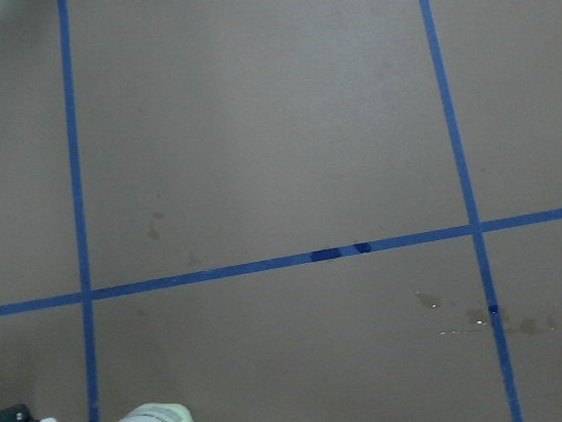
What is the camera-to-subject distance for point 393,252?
47.1cm

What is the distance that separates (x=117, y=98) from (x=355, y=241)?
30.0 cm

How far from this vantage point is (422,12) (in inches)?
20.22

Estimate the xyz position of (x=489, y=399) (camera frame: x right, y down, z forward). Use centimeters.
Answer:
(19.5, 17.7, 44.1)

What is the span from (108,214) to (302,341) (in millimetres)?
239

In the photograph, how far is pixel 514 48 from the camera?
0.500 meters

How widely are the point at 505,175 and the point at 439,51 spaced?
14.9 cm

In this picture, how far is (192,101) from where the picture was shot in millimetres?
512

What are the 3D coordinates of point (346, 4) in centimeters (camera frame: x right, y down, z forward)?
(7.2, -22.8, 52.1)

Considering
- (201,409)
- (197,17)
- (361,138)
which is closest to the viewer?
(201,409)

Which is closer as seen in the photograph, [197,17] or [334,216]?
[334,216]

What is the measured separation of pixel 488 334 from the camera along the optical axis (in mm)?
451

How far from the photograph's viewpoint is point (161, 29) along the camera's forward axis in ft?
1.737

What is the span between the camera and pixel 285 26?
52.1 centimetres

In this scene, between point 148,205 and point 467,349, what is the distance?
348mm

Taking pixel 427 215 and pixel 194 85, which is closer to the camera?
pixel 427 215

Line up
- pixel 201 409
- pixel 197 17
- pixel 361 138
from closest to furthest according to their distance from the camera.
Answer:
pixel 201 409 < pixel 361 138 < pixel 197 17

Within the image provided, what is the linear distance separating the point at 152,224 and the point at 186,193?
0.154 feet

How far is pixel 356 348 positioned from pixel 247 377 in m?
0.109

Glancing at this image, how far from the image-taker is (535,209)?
0.469 metres

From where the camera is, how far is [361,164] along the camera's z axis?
489 mm

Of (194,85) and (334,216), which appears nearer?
(334,216)

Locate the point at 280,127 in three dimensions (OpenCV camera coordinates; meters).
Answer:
(0.000, -0.088, 0.501)
